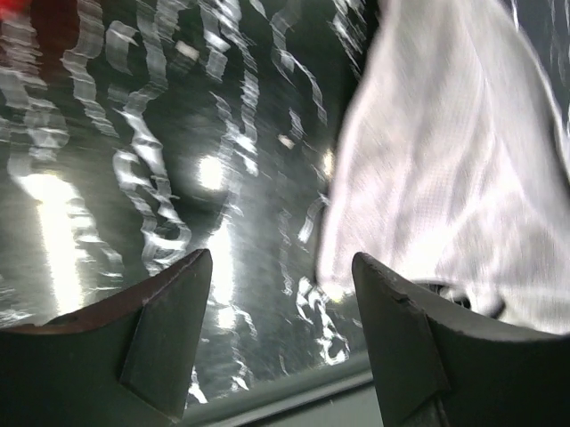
Input: Camera distance of the spot at column 403, row 89? I need it in cm. Write numbers in words.
Output: Twenty-nine centimetres.
Input: Camera distance of the spot at column 301, row 156? I need it in cm. Write numbers in words.
Output: Twenty-seven centimetres.
Input: Camera distance of the spot at column 240, row 322? I need it in cm. Write numbers in words.
Output: Twenty-seven centimetres.
Input: Camera distance of the spot at column 151, row 134? I need it in cm. Write numbers in words.
Output: Twenty-two centimetres.
Input: Camera distance of the spot at column 231, row 32? I need it in cm. Write numbers in words.
Output: Twenty-three centimetres.
